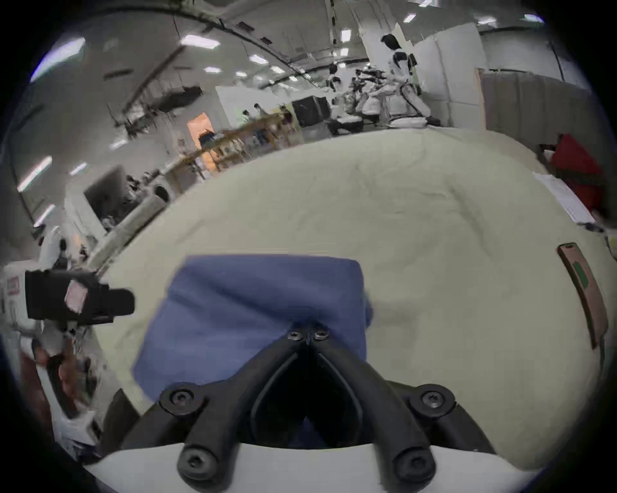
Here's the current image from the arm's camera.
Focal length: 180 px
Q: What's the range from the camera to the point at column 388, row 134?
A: 653 millimetres.
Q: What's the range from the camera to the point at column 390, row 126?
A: 1818 millimetres.
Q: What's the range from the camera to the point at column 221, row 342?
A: 170 millimetres.
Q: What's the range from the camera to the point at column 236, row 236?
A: 316 millimetres.
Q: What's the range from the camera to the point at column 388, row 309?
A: 141 millimetres.
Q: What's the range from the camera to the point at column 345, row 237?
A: 229 millimetres.
